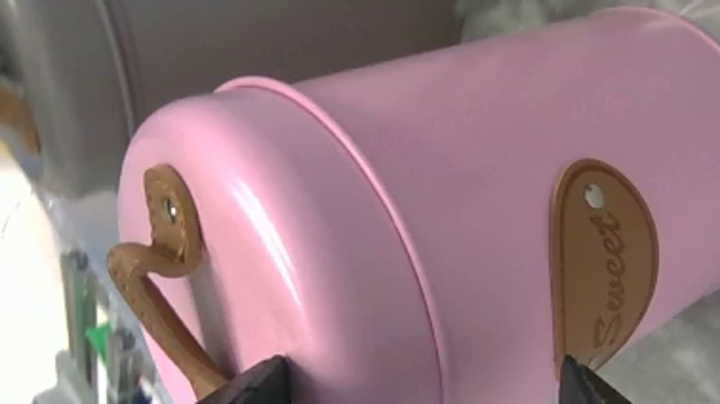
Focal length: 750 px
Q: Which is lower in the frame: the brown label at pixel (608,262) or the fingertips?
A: the fingertips
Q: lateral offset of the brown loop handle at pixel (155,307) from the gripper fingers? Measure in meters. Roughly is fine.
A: 0.05 meters to the left
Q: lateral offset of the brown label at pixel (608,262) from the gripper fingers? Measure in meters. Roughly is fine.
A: 0.04 meters to the right
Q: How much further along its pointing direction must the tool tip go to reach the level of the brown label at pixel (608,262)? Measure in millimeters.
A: 26 millimeters
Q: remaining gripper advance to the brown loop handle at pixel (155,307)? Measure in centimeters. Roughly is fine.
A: 1 centimeter
